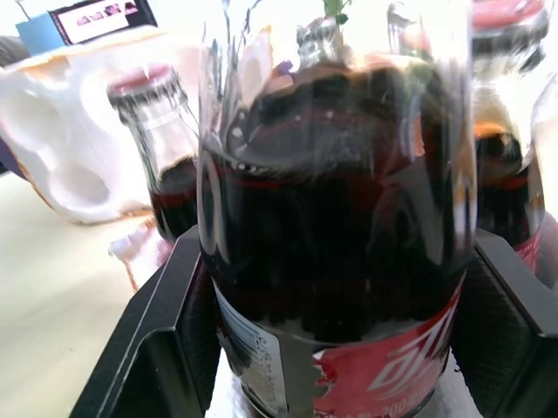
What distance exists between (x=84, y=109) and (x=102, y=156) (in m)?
0.049

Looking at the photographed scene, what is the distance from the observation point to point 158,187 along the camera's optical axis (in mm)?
162

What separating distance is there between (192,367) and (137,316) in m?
0.013

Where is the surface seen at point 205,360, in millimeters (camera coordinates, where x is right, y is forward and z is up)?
(-13, 66, -29)

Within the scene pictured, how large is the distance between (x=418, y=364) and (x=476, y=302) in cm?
1.6

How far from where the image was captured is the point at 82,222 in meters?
0.399

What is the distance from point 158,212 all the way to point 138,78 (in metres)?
0.061

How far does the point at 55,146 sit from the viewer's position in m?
0.344

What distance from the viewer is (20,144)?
13.45 inches

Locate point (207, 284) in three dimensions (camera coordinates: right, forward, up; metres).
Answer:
(-0.013, 0.067, -0.015)

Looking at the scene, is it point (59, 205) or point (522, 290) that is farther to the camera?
point (59, 205)

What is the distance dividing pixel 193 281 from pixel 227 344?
15 millimetres

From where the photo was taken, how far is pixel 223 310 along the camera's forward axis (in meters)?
0.064

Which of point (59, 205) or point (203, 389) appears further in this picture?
point (59, 205)

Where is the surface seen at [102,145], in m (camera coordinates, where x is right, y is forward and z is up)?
(-0.175, 0.348, 0.064)

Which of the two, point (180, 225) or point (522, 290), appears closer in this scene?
point (522, 290)

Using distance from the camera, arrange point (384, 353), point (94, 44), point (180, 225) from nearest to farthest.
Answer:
1. point (384, 353)
2. point (180, 225)
3. point (94, 44)

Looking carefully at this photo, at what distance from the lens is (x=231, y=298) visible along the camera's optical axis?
0.198 feet

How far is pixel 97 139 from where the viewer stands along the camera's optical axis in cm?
34.4

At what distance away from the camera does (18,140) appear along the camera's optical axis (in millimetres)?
339

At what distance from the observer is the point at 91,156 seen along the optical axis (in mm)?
352

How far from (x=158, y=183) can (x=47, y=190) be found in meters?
0.281

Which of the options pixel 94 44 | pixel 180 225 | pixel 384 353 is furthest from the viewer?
pixel 94 44
